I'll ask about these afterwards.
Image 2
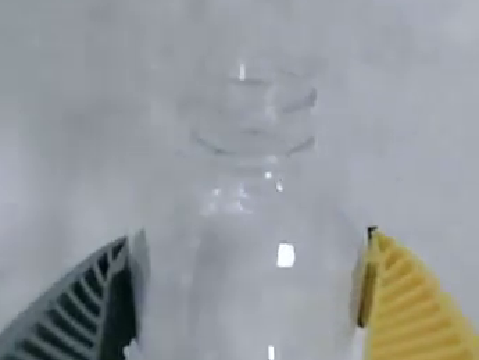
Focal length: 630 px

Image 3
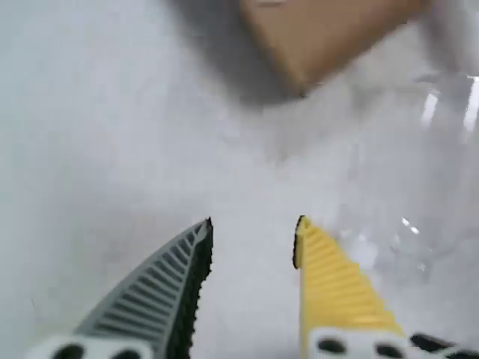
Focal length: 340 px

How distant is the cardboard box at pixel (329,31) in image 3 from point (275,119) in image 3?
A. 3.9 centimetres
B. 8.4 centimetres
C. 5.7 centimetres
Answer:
C. 5.7 centimetres
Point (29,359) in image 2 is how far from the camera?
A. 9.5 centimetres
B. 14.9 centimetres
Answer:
A. 9.5 centimetres
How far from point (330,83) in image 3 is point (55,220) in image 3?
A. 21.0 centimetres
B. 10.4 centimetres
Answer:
A. 21.0 centimetres
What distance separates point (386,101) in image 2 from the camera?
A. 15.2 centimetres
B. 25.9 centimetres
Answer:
A. 15.2 centimetres
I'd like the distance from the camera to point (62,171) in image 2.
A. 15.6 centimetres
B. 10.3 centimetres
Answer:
A. 15.6 centimetres
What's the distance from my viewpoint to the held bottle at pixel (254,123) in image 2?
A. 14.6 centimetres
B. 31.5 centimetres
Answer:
A. 14.6 centimetres
